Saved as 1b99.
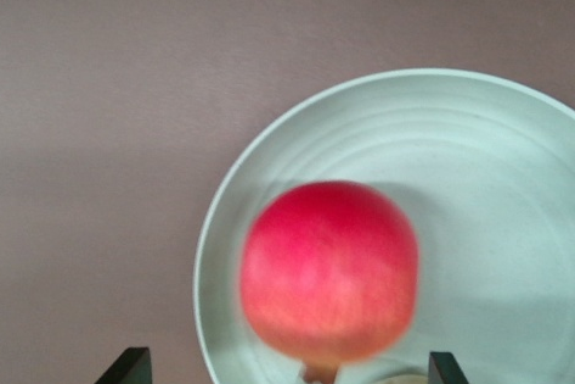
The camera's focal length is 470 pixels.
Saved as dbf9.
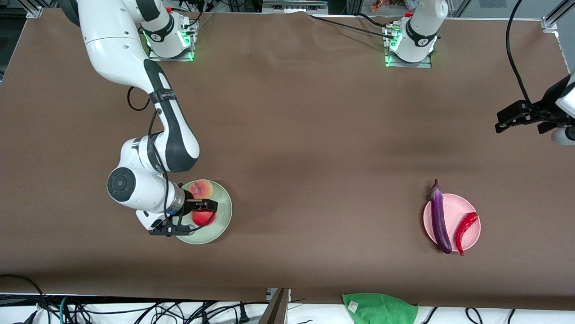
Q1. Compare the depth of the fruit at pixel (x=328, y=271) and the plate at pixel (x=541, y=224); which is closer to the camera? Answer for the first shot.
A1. fruit

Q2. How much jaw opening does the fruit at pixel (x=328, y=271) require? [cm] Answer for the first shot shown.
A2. 7.8

